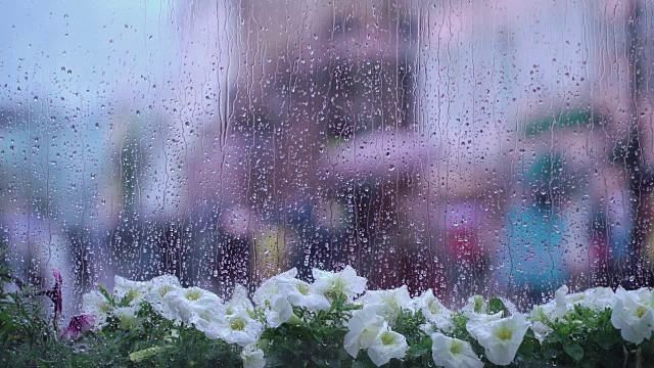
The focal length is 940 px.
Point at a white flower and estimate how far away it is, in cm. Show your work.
Position in the image: (193, 304)
Opposite edges: (162, 300), (224, 307)
Size in the image = √((224 − 162)² + (307 − 300)²) = 62 px
Physical size ≈ 7.0 cm
Depth = focal length × physical size ÷ size in the image = 940 × 7.0 ÷ 62 = 106.1 cm
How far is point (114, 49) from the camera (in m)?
1.243
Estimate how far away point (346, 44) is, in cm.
120.8
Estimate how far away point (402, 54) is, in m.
1.200
